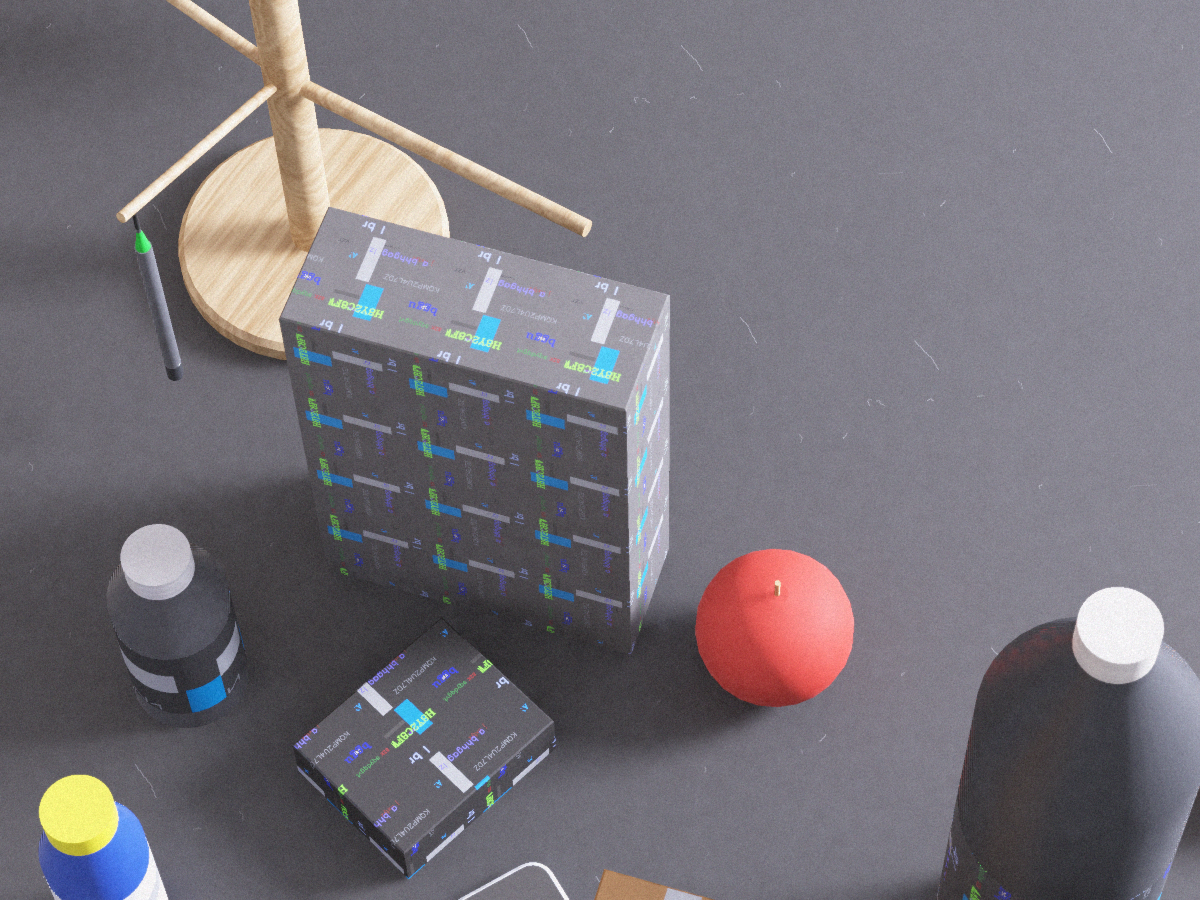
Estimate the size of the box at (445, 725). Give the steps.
Real span ≈ 9.4 cm
Endpoints: (345, 816), (503, 675)
Span in pixels = sqrt((503 - 345)^2 + (816 - 675)^2) = 212 px
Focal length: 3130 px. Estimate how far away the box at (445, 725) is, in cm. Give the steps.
Depth = focal length * real span / span in pixels = 3130 * 9.4 / 212 = 138.8 cm
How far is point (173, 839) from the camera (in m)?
1.393
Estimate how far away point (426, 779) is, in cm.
137.4
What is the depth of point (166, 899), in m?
1.352
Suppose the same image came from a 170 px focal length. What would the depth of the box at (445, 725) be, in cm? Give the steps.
Depth = focal length * real span / span in pixels = 170 * 9.4 / 212 = 7.5 cm
